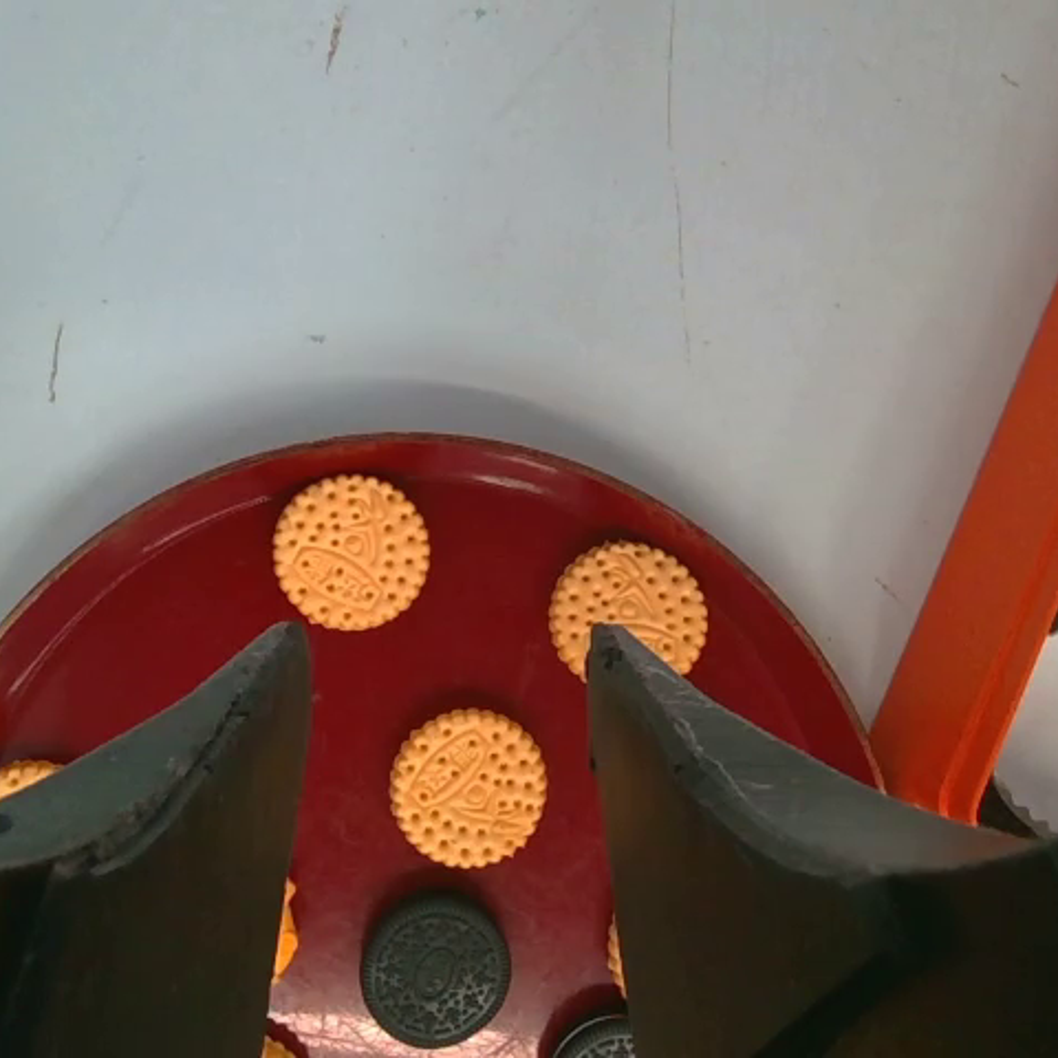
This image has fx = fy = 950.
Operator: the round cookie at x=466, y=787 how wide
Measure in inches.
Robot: 1.9
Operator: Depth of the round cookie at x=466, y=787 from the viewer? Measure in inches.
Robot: 11.3
